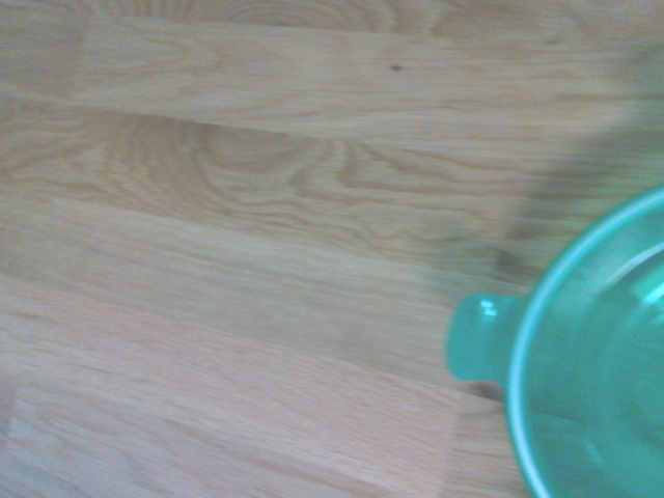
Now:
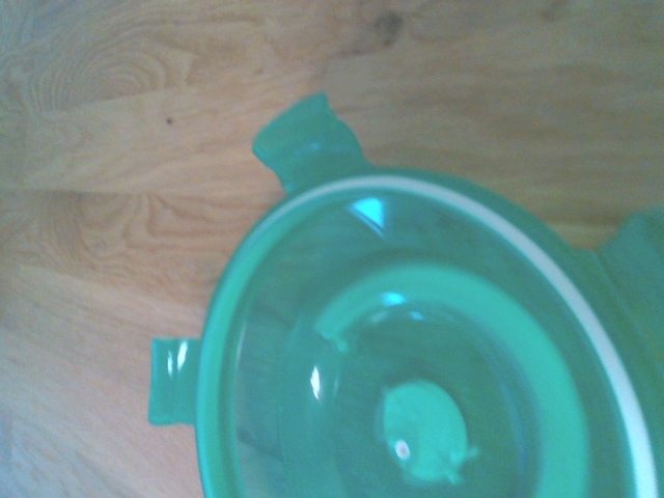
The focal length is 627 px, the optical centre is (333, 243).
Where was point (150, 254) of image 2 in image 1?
[344, 205]
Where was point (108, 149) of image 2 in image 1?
[270, 84]
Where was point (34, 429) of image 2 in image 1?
[70, 396]
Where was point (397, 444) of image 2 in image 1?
out of view
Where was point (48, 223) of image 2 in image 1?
[128, 154]
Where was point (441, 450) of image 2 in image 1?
out of view
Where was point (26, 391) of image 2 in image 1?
[54, 351]
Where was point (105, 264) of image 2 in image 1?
[252, 209]
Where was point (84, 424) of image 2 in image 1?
[188, 388]
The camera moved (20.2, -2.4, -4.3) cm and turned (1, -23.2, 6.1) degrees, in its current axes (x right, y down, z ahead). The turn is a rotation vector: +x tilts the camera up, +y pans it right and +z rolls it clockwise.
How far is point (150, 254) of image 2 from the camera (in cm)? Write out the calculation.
Match in image 1: (344, 205)
Lens distortion: small
Without the rotation = (344, 205) rotated by (-1, 23.2, -6.1) degrees = (610, 197)
Parallax in x = 610 − 150 = 460 px
Pixels from centre = 610 − 333 = 277 px
Depth = (focal length × move right − pixels from centre × move ahead) ÷ parallax = (627 × 20.2 − 277 × (-4.3)) ÷ 460 = (12665.4 − (-1191.1)) ÷ 460 = 13856.5 ÷ 460 = 30.1 cm
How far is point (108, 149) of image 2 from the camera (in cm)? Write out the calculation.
Match in image 1: (270, 84)
Lens distortion: small
Without the rotation = (270, 84) rotated by (-1, 23.2, -6.1) degrees = (512, 84)
Parallax in x = 512 − 108 = 404 px
Pixels from centre = 512 − 333 = 179 px
Depth = (focal length × move right − pixels from centre × move ahead) ÷ parallax = (627 × 20.2 − 179 × (-4.3)) ÷ 404 = (12665.4 − (-769.7)) ÷ 404 = 13435.1 ÷ 404 = 33.3 cm
